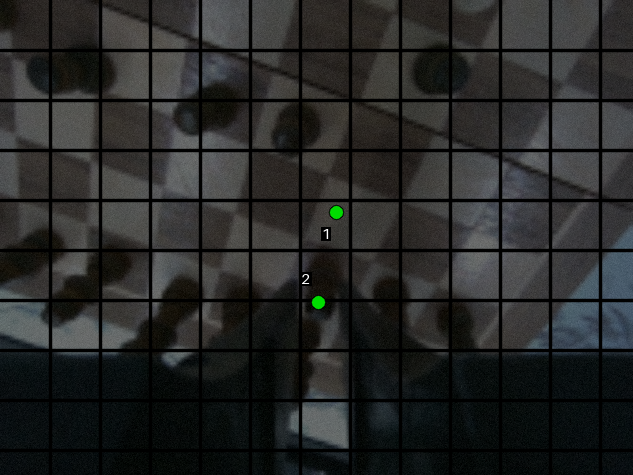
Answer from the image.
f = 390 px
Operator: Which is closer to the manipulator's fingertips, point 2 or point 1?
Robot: point 2
